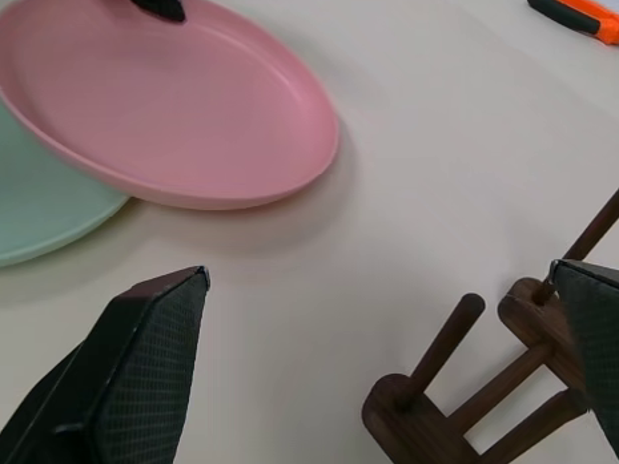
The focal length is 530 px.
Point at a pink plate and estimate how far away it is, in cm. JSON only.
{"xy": [195, 115], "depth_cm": 32.0}
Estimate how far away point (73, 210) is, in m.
0.253
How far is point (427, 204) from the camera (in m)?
0.321
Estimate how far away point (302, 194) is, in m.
0.304
